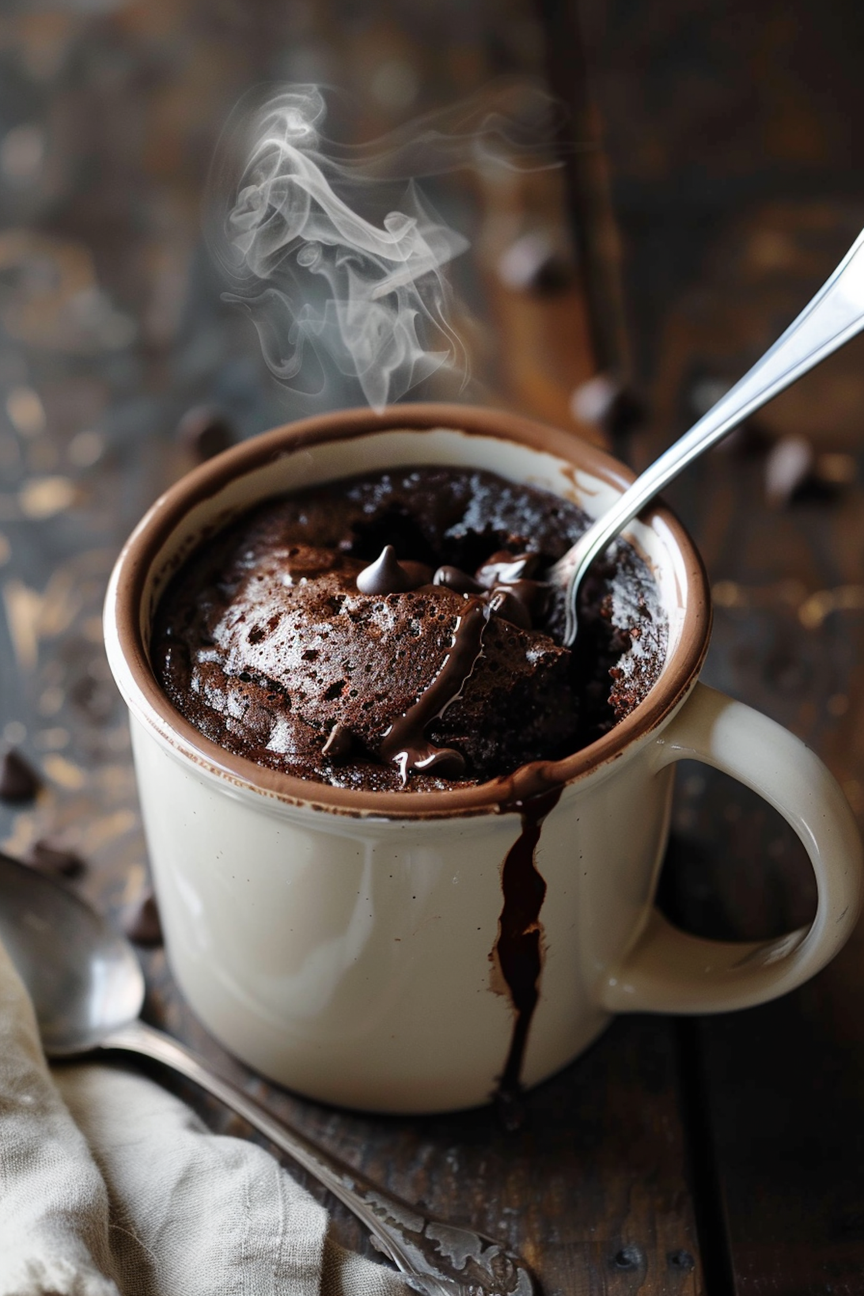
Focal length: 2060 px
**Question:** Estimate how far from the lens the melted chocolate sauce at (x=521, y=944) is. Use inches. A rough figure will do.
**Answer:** 12 in

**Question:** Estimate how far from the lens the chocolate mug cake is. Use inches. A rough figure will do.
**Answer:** 12 in

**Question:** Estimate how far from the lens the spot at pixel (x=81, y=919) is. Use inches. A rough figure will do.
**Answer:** 14 in

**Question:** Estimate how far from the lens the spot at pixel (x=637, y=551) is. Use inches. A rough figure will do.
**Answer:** 13 in

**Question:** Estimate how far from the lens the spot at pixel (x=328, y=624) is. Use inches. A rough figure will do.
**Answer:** 12 in

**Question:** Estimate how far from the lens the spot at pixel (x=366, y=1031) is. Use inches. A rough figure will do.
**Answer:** 12 in

